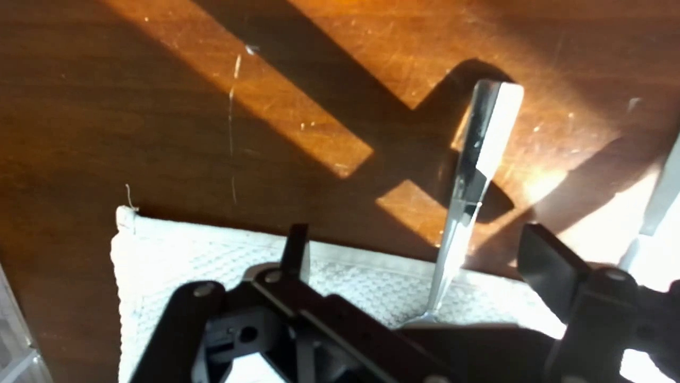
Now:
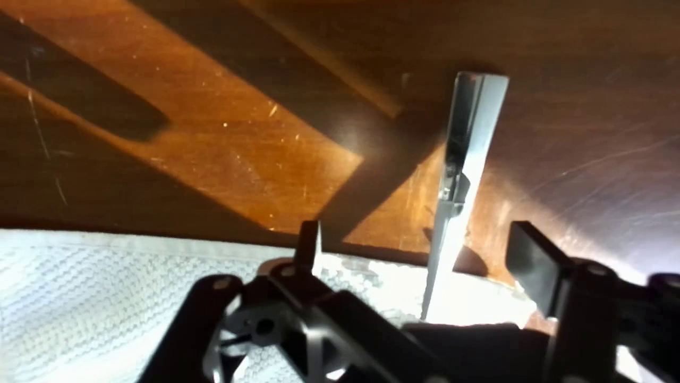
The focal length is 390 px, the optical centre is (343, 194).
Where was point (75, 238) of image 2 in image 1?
[239, 236]
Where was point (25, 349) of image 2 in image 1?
hidden
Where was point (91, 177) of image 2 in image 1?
[269, 178]
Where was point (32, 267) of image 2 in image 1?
[186, 260]
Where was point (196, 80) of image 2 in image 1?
[406, 89]
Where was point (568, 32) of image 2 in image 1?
out of view
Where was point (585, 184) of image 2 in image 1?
out of view
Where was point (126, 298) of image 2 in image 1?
hidden
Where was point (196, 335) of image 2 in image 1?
on the gripper
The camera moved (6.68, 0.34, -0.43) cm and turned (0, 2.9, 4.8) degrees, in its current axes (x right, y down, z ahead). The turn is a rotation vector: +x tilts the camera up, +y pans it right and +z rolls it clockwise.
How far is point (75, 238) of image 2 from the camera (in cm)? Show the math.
Match in image 1: (239, 236)
Lens distortion: small
Without the rotation = (239, 236) rotated by (0, -2.9, -4.8) degrees = (222, 246)
Disparity in x = 222 - 75 = 147 px
Pixels from centre = 222 - 343 = -121 px
Depth = (focal length · move right - pixels from centre · move ahead) / disparity = (390 · 6.68 - (-121) · (-0.43)) / 147 = (2605.2 - 52.03) / 147 = 2553.17 / 147 = 17.4 cm
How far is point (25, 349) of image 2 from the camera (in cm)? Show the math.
Match in image 1: hidden, so can't triangulate
Depth ≈ 20.6 cm
